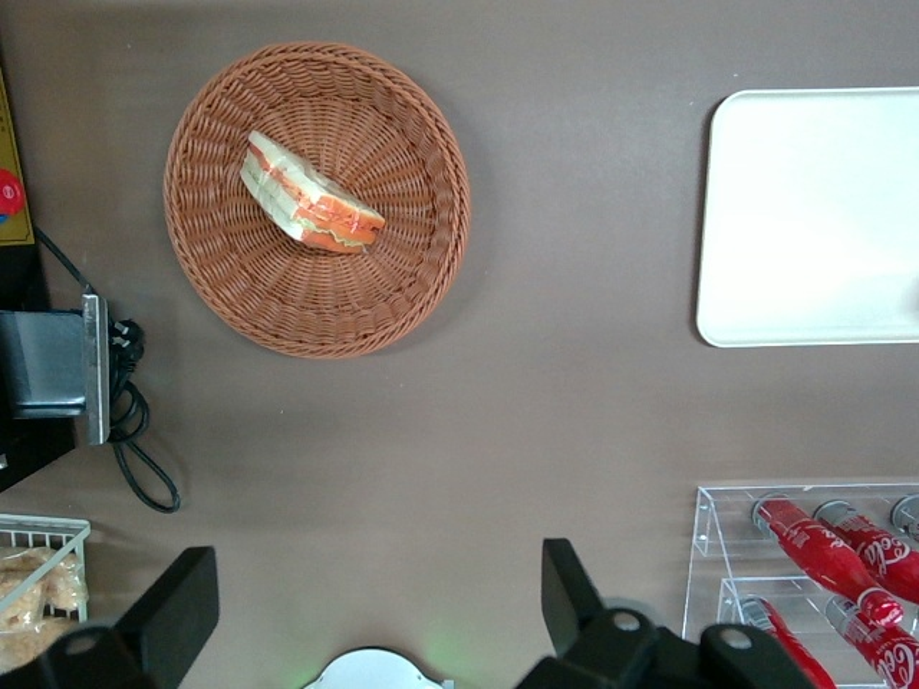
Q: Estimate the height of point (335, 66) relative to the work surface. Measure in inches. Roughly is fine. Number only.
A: 2
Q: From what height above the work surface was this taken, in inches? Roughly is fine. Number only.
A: 24
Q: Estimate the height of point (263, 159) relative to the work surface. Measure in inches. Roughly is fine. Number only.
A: 3
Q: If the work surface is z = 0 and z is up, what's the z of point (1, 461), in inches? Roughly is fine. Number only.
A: 5
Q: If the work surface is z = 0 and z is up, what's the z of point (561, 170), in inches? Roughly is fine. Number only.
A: 0
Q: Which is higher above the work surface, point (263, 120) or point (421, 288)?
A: point (421, 288)
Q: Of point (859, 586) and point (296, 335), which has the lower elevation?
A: point (296, 335)
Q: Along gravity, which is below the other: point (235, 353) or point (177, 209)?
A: point (235, 353)
